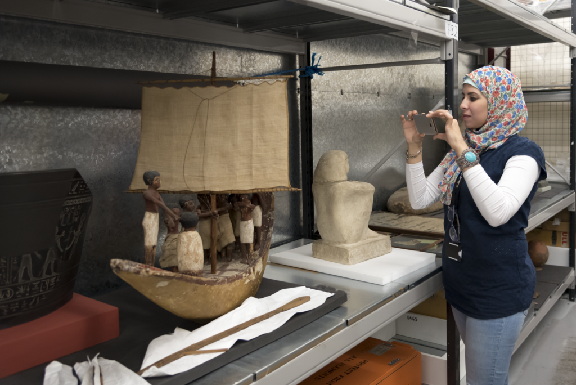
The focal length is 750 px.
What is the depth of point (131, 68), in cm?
272.7
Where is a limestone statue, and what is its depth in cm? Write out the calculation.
Position in the image: (344, 214)
Endpoints: (327, 152), (357, 263)
Span in the image = √((357 - 327)² + (263 - 152)²) = 115 px
Real span ≈ 44.5 cm
Depth = focal length × real span / span in the image = 750 × 44.5 / 115 = 290.2 cm
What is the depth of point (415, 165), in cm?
281.7
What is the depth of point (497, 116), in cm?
259.2
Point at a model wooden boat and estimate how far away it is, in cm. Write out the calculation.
Position in the image: (212, 166)
Endpoints: (191, 318), (214, 72)
Span in the image = √((214 - 191)² + (318 - 72)²) = 247 px
Real span ≈ 80.5 cm
Depth = focal length × real span / span in the image = 750 × 80.5 / 247 = 244.4 cm
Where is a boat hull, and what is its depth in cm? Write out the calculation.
Position in the image: (206, 287)
Endpoints: (145, 296), (266, 260)
Span in the image = √((266 - 145)² + (296 - 260)²) = 126 px
Real span ≈ 34.9 cm
Depth = focal length × real span / span in the image = 750 × 34.9 / 126 = 207.7 cm
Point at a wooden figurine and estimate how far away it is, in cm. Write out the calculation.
Position in the image: (153, 215)
Endpoints: (151, 264), (154, 171)
Span in the image = √((154 - 151)² + (264 - 171)²) = 93 px
Real span ≈ 25.8 cm
Depth = focal length × real span / span in the image = 750 × 25.8 / 93 = 208.1 cm
